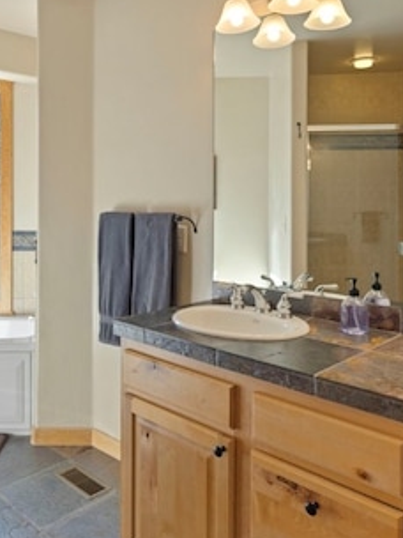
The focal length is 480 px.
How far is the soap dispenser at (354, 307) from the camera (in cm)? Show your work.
Opposite edges: (354, 277), (354, 336)
Actual size: about 18.9 cm
Size in pixels = 336 - 277 = 59 px
Distance from the camera = focal length * actual size / size in pixels = 480 * 18.9 / 59 = 153.8 cm
